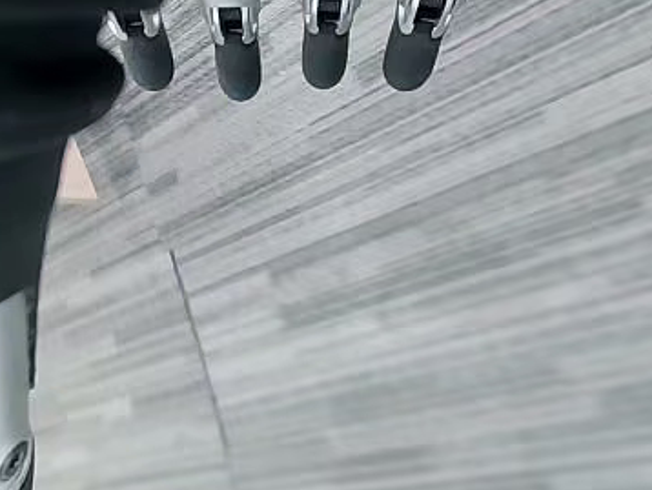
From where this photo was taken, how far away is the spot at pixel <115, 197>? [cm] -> 86.8 centimeters
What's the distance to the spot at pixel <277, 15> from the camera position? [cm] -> 71.4 centimeters
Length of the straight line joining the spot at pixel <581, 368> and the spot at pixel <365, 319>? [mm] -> 217 millimeters
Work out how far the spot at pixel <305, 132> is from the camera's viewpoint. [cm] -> 71.4 centimeters
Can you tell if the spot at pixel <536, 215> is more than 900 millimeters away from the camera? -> no
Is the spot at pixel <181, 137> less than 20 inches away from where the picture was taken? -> no
